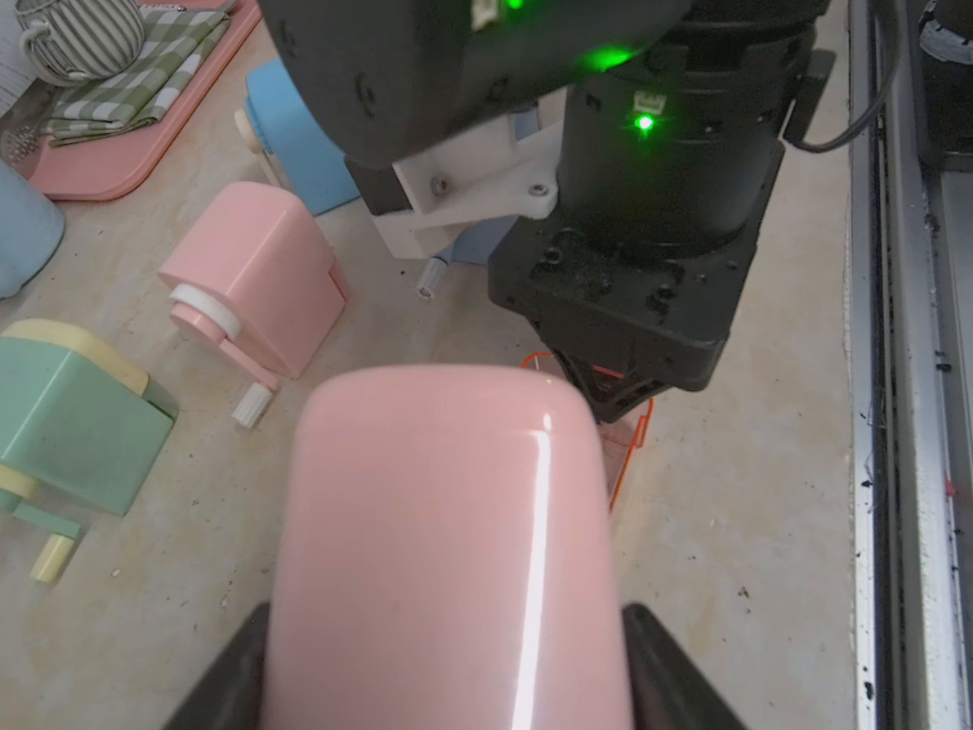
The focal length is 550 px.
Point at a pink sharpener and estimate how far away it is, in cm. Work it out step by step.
Location: (255, 276)
Edges: (193, 335), (330, 248)
Apparent size = sqrt((330 - 193)^2 + (335 - 248)^2) = 162 px
Actual size ≈ 7.7 cm
Distance = focal length * actual size / apparent size = 550 * 7.7 / 162 = 26.1 cm
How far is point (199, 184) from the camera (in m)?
0.42
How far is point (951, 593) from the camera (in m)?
0.18
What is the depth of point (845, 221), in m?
0.28
